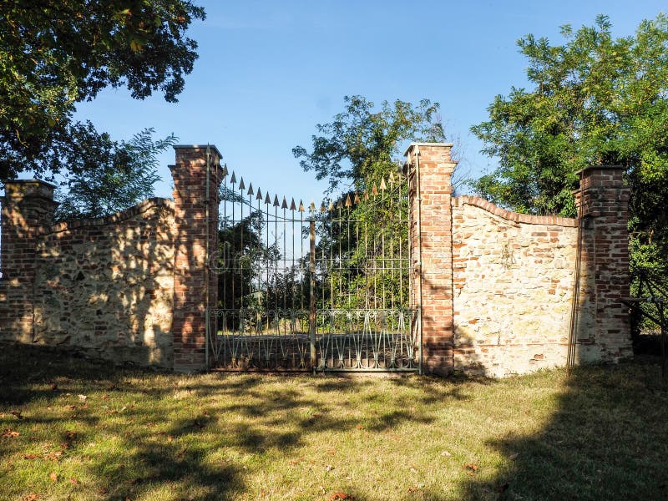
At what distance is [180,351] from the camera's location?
7234 millimetres

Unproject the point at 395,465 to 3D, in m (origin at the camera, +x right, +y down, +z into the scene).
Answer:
(0.56, 1.97, 4.14)

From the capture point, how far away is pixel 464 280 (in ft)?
23.9

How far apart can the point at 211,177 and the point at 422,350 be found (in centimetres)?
446

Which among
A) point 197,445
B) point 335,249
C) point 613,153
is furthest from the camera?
point 613,153

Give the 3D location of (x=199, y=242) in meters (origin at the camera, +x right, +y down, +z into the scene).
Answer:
(-2.19, -0.13, 7.32)

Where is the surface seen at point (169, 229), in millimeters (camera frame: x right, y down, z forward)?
(-2737, -353, 7492)

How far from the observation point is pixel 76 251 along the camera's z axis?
24.8 ft

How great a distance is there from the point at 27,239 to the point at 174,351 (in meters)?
3.15

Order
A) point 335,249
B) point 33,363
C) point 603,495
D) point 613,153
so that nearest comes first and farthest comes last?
point 603,495, point 33,363, point 335,249, point 613,153

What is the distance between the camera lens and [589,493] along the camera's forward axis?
12.2 ft

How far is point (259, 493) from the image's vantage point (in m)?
3.59

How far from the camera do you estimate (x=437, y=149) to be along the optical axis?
24.1 feet

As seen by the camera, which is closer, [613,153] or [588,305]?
[588,305]

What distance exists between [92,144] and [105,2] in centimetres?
1009

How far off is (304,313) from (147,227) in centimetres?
298

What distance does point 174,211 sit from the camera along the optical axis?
746 centimetres

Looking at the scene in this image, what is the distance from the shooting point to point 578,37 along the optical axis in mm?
17859

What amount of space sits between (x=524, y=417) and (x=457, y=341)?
1.90 m

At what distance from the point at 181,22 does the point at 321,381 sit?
13656 millimetres

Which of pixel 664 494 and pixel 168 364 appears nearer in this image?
pixel 664 494

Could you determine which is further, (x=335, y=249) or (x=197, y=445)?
(x=335, y=249)

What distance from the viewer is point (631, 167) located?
14.3 metres
